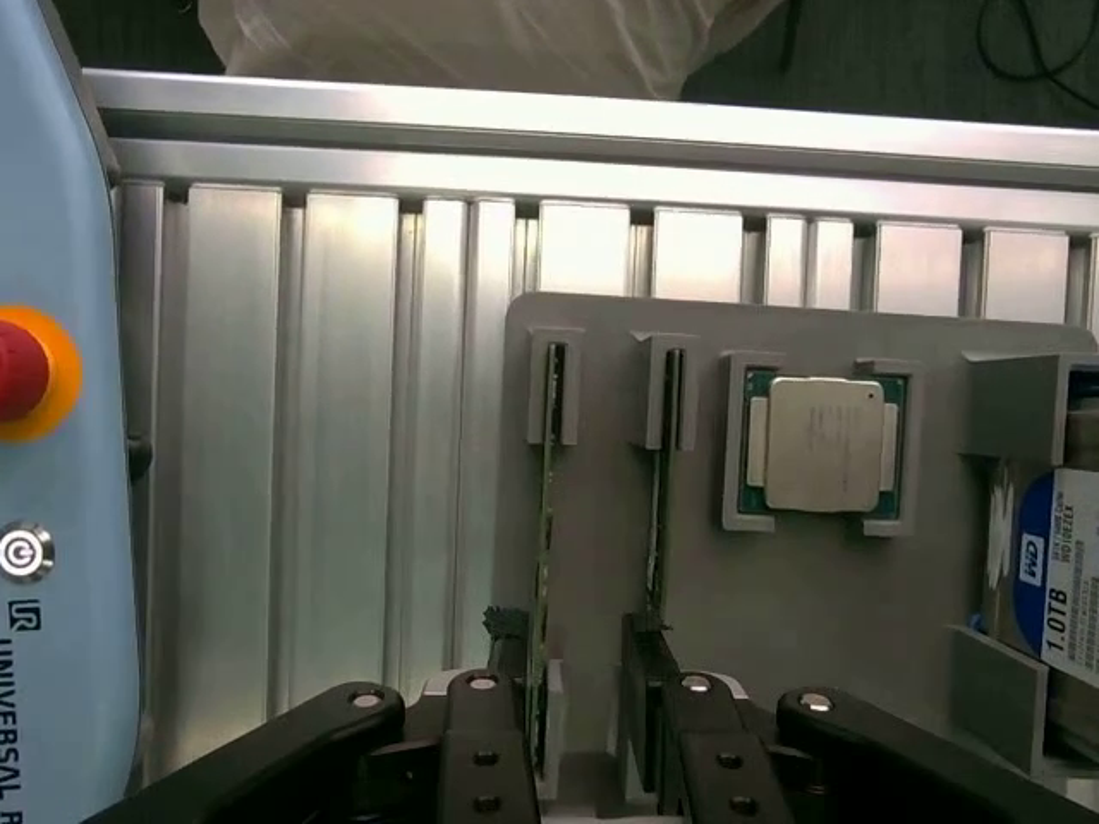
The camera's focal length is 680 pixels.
**Question:** How far is the square silver processor @ (x=826, y=421) away from the grey plastic holder tray @ (x=802, y=599)?
[A] 4 centimetres [B] 6 centimetres
**Answer:** [B] 6 centimetres

**Question:** Quick one: is the square silver processor under 2 centimetres wide?
[A] No [B] Yes
**Answer:** [A] No

**Question:** How far is the square silver processor from where the picture was taken?
[A] 12 centimetres [B] 7 centimetres [C] 22 centimetres [D] 39 centimetres
**Answer:** [C] 22 centimetres

